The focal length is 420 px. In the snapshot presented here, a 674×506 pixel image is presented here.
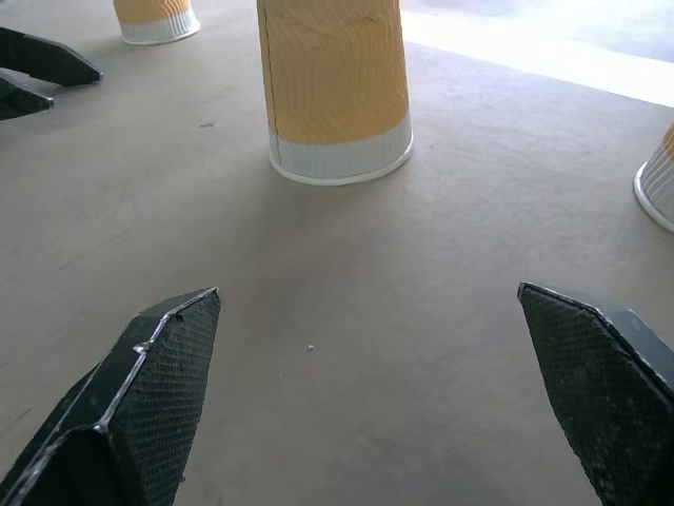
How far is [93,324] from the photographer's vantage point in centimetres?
14.2

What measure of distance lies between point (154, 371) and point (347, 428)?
6.1cm

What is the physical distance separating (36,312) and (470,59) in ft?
0.924

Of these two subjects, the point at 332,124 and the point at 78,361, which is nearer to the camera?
the point at 78,361

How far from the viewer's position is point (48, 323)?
0.473 feet

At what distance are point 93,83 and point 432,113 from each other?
0.811 ft

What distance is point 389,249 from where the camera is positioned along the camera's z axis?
0.158 meters

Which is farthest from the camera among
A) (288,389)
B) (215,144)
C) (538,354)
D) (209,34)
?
(209,34)

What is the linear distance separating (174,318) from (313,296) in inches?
2.76

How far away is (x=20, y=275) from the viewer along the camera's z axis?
0.163m

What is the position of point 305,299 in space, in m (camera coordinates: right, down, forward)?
(-0.009, 0.016, 0.142)

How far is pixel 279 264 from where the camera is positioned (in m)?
0.156

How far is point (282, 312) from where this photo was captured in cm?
13.9

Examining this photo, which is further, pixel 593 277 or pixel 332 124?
pixel 332 124

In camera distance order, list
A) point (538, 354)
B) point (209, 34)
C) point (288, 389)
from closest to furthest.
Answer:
point (538, 354) < point (288, 389) < point (209, 34)

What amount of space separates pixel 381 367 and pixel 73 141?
0.227 metres

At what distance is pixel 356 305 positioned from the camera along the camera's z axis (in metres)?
0.139

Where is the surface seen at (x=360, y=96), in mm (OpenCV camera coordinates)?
(12, -65, 173)

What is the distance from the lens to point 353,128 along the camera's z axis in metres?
0.180

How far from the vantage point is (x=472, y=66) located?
269mm

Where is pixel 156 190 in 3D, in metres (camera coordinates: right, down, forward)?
(-0.084, -0.030, 0.199)

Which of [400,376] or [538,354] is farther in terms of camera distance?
[400,376]

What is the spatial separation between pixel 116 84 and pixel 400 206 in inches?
9.56
